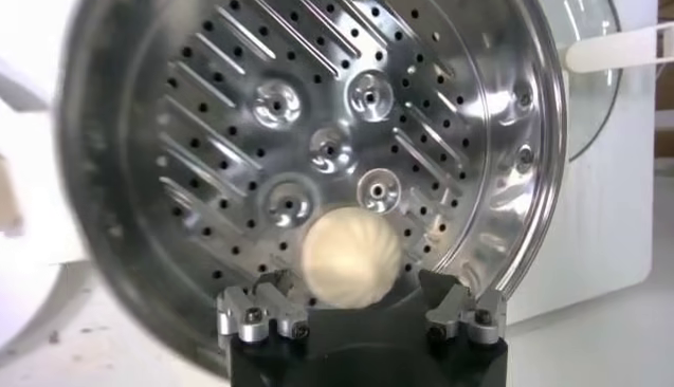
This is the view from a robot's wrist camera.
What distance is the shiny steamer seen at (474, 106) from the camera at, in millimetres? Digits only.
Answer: 287
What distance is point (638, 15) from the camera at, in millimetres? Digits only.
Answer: 518
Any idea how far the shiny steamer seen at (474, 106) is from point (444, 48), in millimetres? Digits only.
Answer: 53
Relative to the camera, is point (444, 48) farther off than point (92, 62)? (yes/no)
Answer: yes
